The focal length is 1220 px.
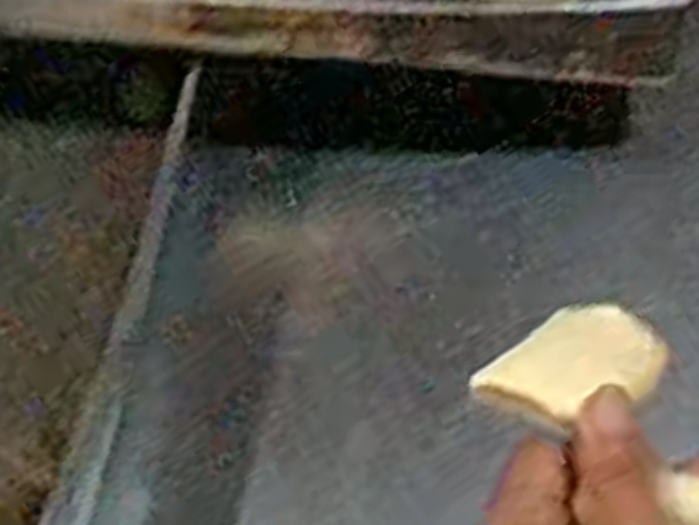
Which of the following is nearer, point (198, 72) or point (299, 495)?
point (299, 495)

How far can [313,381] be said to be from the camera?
604 mm

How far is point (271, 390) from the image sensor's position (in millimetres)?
600

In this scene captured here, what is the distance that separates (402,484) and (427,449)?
0.022 m

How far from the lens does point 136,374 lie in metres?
0.599

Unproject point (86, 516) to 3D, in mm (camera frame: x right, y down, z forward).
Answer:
(-122, 118, 564)

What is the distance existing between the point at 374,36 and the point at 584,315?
0.180 m

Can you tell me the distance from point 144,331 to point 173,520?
0.319ft

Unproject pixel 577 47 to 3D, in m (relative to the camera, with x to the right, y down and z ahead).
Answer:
(0.117, -0.110, 0.625)

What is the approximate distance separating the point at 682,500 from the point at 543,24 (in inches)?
12.29

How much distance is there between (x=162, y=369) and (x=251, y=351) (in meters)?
0.045

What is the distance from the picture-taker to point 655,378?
0.590m

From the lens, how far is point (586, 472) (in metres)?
0.387

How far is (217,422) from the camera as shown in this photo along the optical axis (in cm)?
59.1

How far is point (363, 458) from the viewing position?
0.593 meters

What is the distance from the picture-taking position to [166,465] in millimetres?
580

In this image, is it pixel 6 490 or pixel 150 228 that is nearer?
pixel 6 490

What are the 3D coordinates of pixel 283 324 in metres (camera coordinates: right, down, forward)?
(-0.033, 0.032, 0.618)

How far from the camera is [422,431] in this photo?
0.603 meters

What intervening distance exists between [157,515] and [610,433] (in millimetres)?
258

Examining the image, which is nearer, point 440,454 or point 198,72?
point 440,454
